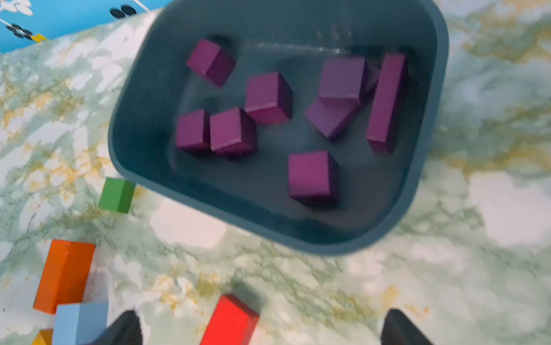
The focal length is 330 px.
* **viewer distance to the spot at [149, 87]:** 11.5 inches
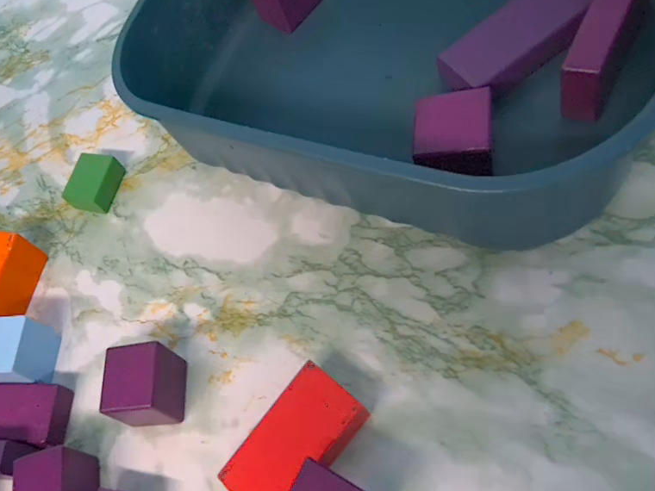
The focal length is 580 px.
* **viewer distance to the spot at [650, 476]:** 8.5 inches
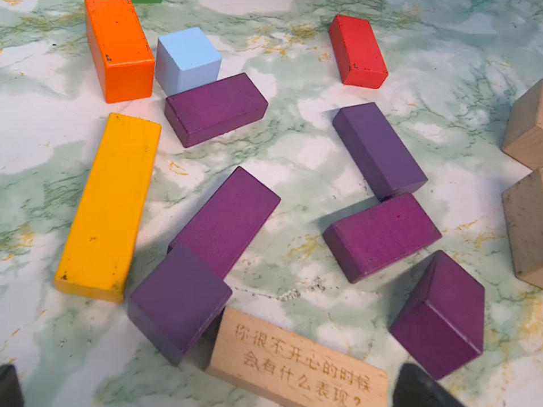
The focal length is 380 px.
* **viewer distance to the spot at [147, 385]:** 6.2 inches
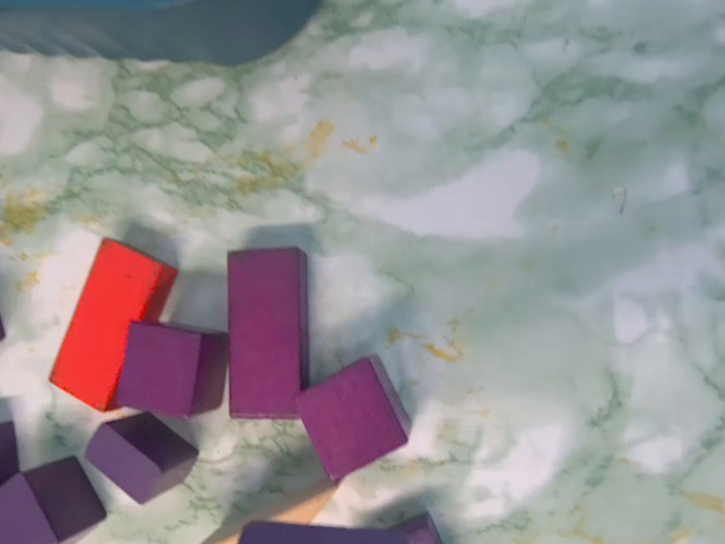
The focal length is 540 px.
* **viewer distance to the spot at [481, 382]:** 7.9 inches
